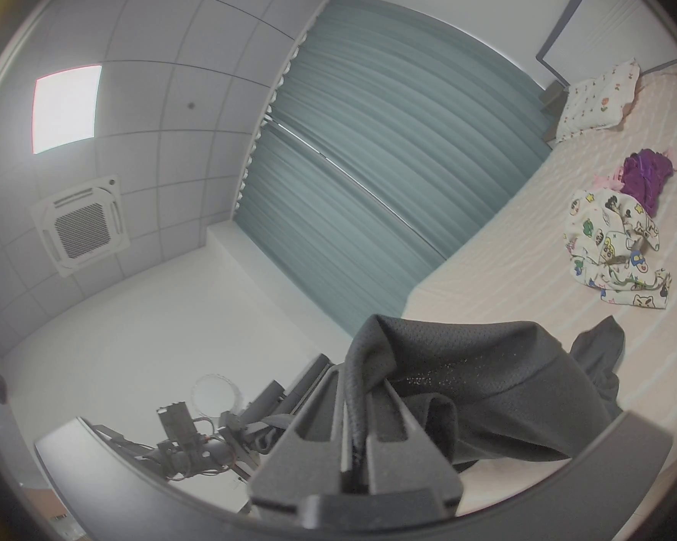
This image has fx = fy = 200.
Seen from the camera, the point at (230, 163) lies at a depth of 212.0cm.
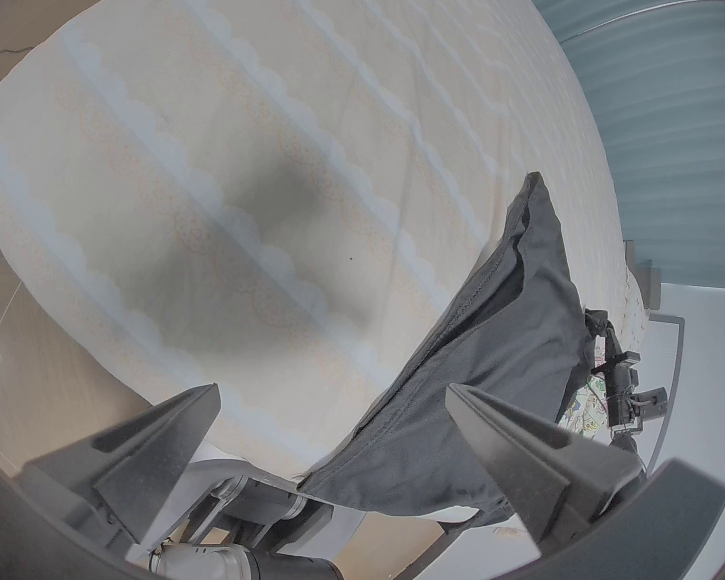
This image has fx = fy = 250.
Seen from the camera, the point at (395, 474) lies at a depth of 18.9cm.
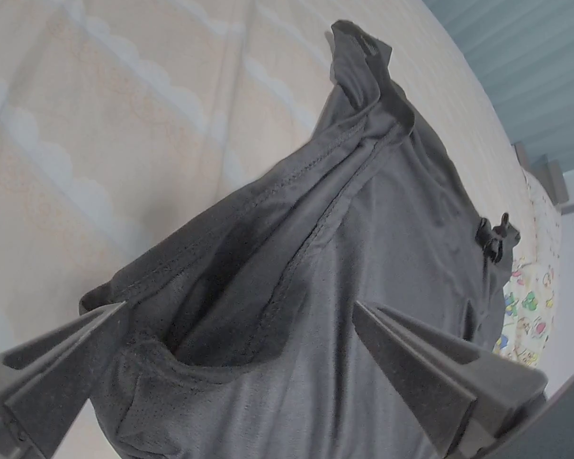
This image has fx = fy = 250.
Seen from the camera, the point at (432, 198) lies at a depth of 25.7cm.
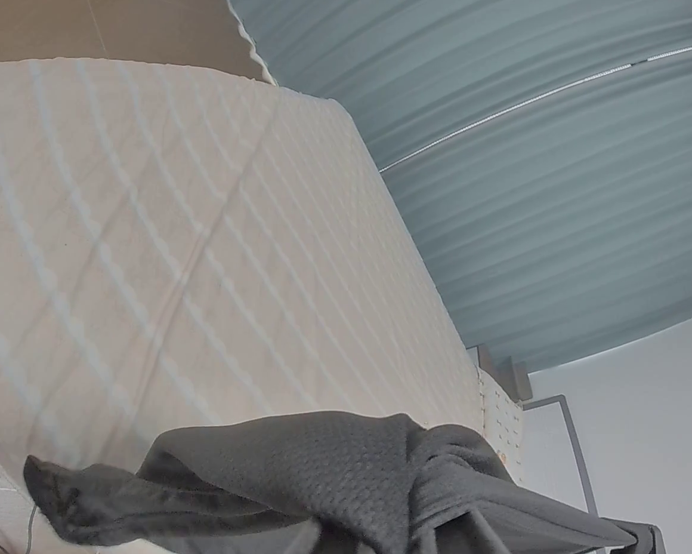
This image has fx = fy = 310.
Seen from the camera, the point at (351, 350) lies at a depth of 67.8cm.
